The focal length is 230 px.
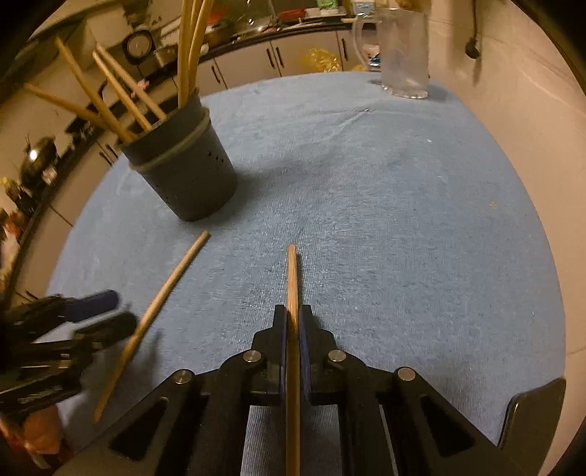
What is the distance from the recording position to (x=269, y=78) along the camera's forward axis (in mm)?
1054

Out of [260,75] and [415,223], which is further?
[260,75]

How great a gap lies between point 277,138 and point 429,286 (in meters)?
0.21

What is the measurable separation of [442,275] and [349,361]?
0.10m

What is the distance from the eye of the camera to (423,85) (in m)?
0.22

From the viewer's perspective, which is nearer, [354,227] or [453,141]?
[354,227]

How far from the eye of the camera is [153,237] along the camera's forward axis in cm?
20.2

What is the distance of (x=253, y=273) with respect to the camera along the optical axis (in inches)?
6.10

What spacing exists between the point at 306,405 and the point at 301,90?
1.313ft

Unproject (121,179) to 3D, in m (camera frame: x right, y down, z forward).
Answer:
(-0.303, -0.132, 0.309)

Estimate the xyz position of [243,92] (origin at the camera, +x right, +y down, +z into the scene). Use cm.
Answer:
(-8.7, -31.1, 35.4)

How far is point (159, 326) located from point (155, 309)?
0.045 feet

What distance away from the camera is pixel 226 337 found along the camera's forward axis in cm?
13.6

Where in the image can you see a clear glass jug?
(403, 51)

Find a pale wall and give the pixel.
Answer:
(513, 110)

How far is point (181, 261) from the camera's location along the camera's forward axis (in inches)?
6.75

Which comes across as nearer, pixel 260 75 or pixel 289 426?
pixel 289 426

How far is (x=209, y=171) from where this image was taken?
166 mm

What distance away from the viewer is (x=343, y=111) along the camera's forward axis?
0.24 metres
